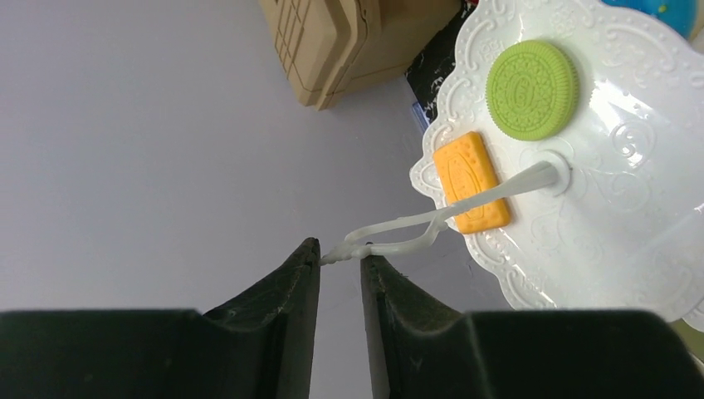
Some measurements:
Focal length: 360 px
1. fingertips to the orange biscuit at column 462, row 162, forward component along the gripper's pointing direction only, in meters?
around 0.070 meters
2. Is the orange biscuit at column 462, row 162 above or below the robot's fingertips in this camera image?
above
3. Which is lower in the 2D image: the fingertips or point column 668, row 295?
point column 668, row 295
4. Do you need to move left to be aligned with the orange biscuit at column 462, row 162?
no
